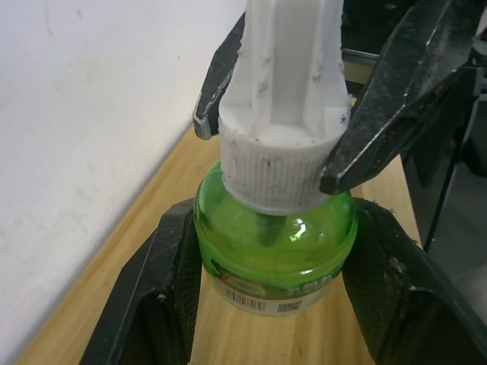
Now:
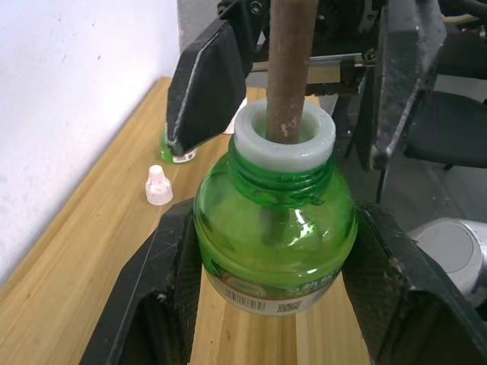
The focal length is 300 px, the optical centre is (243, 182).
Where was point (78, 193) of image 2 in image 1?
[148, 188]
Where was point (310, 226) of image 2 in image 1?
moved
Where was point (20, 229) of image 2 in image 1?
[99, 218]
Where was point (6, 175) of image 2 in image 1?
[94, 166]
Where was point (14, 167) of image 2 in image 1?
[100, 159]
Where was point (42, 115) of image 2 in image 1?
[127, 111]
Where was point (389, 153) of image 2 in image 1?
on the gripper
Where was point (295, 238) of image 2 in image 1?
moved
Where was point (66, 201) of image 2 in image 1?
[137, 194]
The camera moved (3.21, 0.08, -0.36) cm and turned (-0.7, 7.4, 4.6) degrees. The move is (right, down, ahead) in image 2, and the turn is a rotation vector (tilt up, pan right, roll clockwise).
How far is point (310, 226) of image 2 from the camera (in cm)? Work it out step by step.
In image 1: it moved, so can't triangulate
Depth ≈ 6.6 cm
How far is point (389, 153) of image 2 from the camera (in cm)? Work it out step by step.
In image 1: it moves with the camera, so can't triangulate
Depth ≈ 6.7 cm
